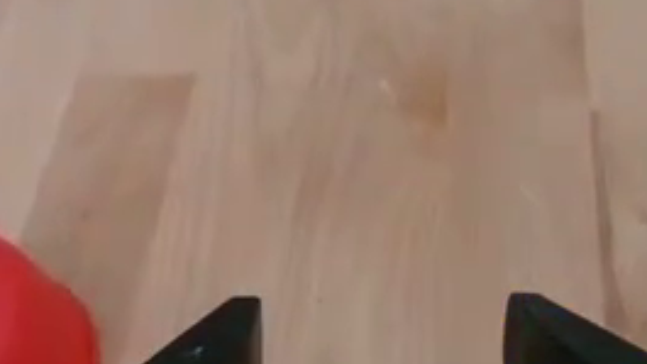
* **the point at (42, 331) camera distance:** 21 cm
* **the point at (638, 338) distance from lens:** 22 cm
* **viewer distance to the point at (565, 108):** 26 cm
